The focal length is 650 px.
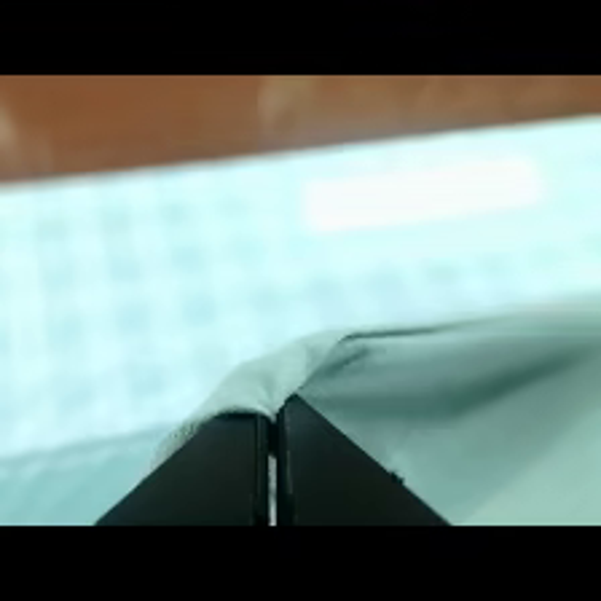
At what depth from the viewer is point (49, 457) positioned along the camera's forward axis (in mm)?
603
